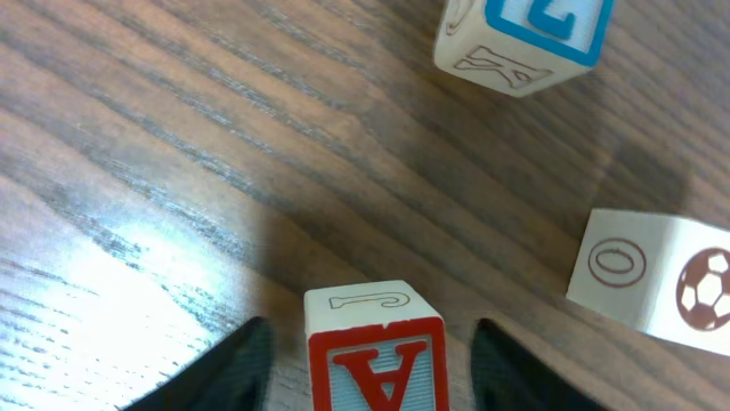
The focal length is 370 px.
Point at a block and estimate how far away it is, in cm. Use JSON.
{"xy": [376, 349], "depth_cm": 7.6}
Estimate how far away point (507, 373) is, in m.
0.071
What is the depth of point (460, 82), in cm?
10.9
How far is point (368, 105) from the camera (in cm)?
10.5
